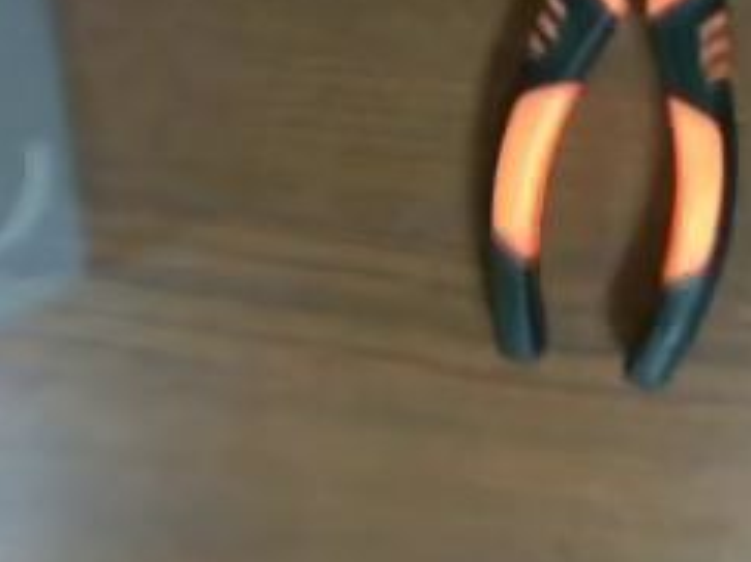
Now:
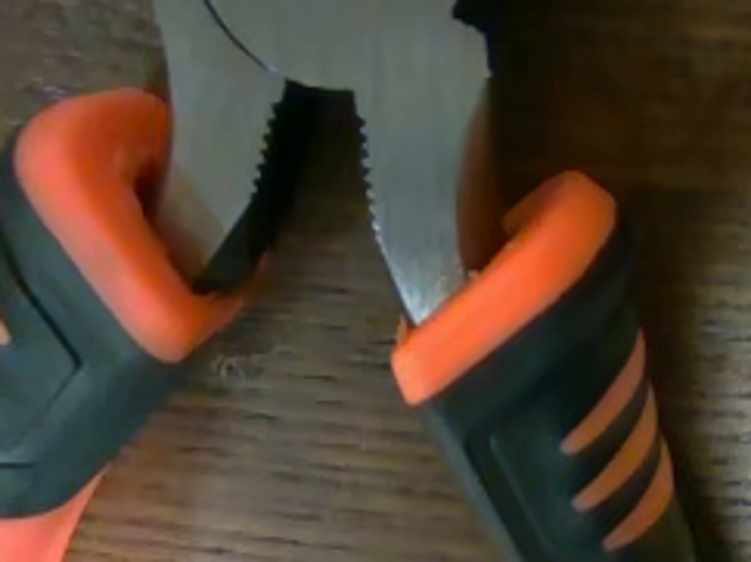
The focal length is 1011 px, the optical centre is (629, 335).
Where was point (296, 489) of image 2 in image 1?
[641, 89]
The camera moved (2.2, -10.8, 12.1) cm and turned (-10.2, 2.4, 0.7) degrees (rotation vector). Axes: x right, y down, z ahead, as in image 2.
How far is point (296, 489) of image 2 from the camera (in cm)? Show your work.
In image 1: (641, 89)
Lens distortion: small
Without the rotation = (641, 89) rotated by (10.2, -2.4, -0.7) degrees = (594, -113)
Disparity in y = -113 - 489 = -602 px
Pixels from centre = -113 - 335 = -448 px
Depth = (focal length * move down - pixels from centre * move ahead) / disparity = (1011 * (-10.8) - (-448) * 12.1) / (-602) = (-10918.8 - (-5420.8)) / (-602) = -5498 / (-602) = 9.1 cm
